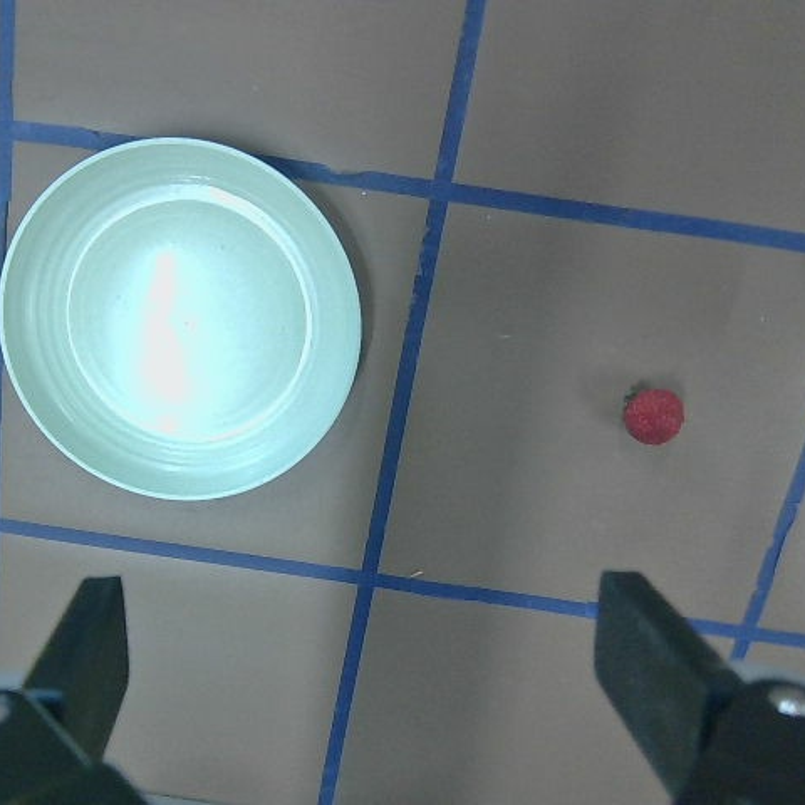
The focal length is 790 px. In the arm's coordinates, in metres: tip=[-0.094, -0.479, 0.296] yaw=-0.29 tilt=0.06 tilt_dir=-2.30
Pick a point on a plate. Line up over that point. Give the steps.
Plate: at (180, 306)
Spot straight below the gripper: (348, 340)
Error right in the picture ≈ -0.093 m
Error up in the picture ≈ 0.018 m
Picture right, in the arm's axes = (cos(yaw), sin(yaw)) = (cos(-0.29), sin(-0.29)) = (0.958, -0.286)
Picture up, in the arm's axes = (-sin(yaw), cos(yaw)) = (0.286, 0.958)
Move = error right × picture right + error up × picture up = -0.093 × (0.958, -0.286) + 0.018 × (0.286, 0.958) = (-0.084, 0.044) m
New position = tip + move = (-0.094, -0.479) + (-0.084, 0.044) = (-0.178, -0.435) m
Distance to move = √((-0.084)² + 0.044²) = 0.095 m
Lined up already (within 0.02 m)? 0.095 ≥ 0.02, so no
